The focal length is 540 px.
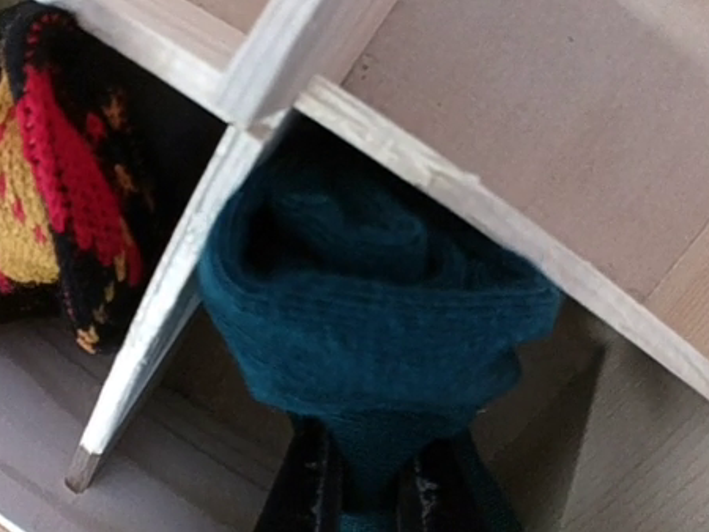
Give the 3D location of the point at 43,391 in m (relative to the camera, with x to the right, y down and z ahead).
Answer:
(-0.060, 0.025, 0.091)

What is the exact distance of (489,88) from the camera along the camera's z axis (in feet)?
0.28

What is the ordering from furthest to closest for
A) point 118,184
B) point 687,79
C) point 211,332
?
point 211,332 → point 687,79 → point 118,184

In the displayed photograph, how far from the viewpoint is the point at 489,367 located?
62mm

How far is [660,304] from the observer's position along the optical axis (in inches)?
3.70

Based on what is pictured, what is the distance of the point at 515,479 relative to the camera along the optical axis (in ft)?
0.34

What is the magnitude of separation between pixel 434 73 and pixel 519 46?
0.051 ft

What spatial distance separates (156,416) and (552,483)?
8.1 cm

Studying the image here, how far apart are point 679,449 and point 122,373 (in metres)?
0.08

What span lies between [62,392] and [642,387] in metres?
0.11

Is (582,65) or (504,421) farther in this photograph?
(504,421)

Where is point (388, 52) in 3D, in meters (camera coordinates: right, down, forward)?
(0.006, -0.036, 0.086)

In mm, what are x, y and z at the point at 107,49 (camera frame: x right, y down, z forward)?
(-28, -24, 54)

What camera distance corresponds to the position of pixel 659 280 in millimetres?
96

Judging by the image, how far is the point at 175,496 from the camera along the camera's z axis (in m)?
0.09

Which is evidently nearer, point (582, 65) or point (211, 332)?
point (582, 65)

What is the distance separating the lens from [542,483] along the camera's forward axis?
0.10 m

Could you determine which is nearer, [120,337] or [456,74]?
[120,337]

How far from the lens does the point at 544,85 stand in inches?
3.36

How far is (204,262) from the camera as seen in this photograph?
5.6 centimetres

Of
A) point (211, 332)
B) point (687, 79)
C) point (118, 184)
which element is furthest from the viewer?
point (211, 332)

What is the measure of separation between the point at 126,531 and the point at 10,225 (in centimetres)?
5.7
